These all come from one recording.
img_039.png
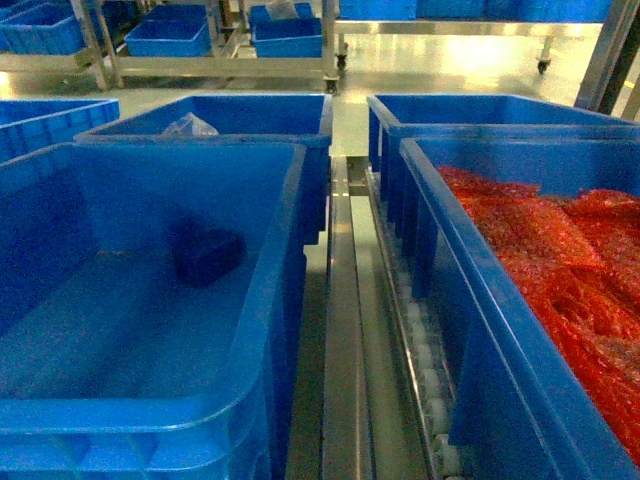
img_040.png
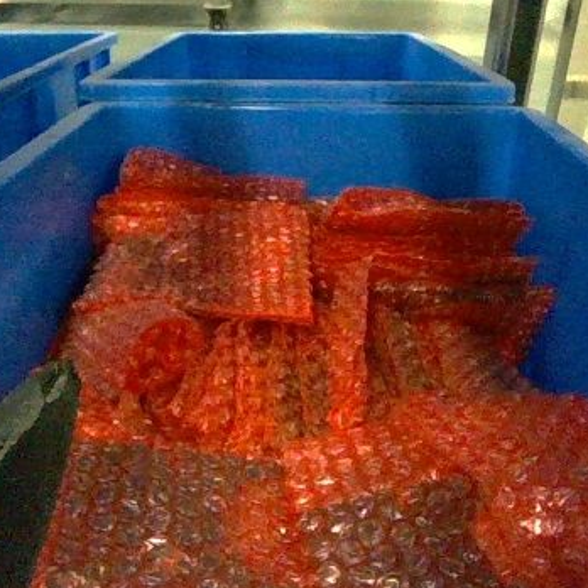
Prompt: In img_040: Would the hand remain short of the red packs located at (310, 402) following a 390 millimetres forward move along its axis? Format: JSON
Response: {"result": false}

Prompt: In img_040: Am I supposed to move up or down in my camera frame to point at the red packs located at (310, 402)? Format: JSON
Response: {"result": "down"}

